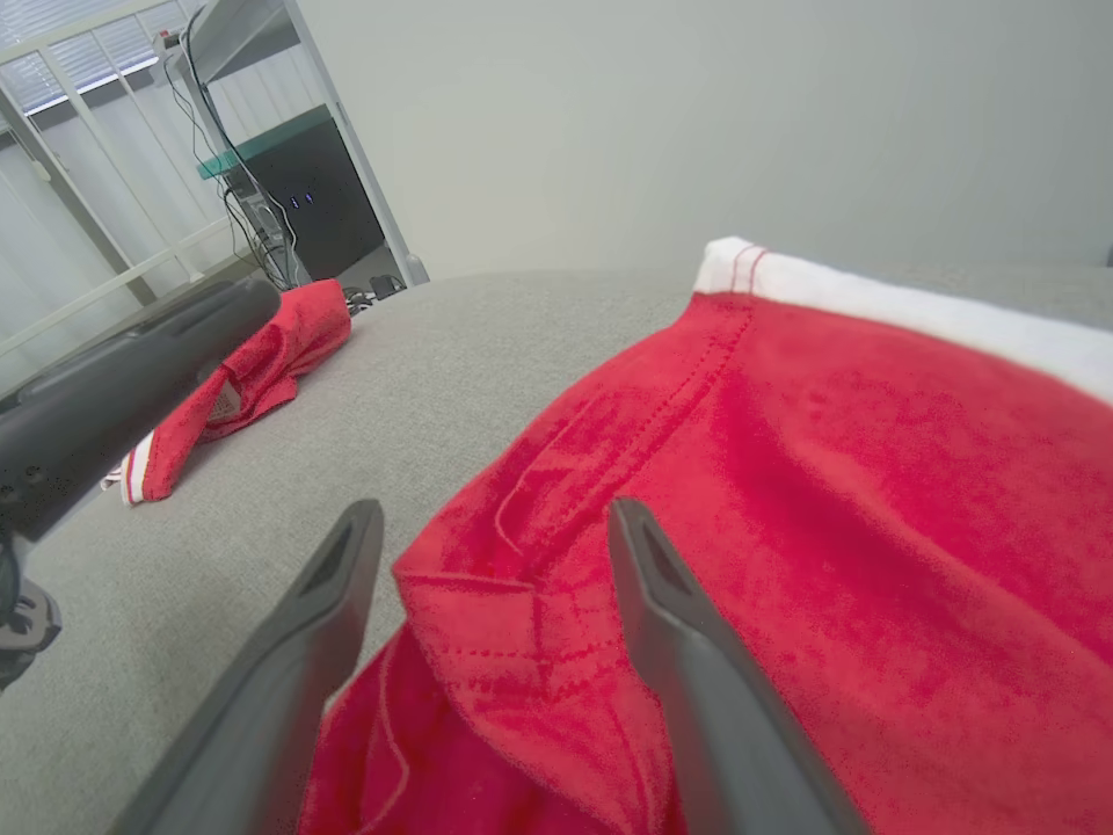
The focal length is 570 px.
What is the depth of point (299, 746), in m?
0.069
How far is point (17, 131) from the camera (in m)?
2.180
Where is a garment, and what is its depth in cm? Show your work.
Pixel: (247, 386)
Opposite edges: (135, 503), (341, 290)
Size in the image = √((341 - 135)² + (503 - 290)²) = 296 px
Actual size ≈ 21.3 cm
Depth = focal length · actual size / size in the image = 570 · 21.3 / 296 = 41.0 cm
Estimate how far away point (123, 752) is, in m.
0.206
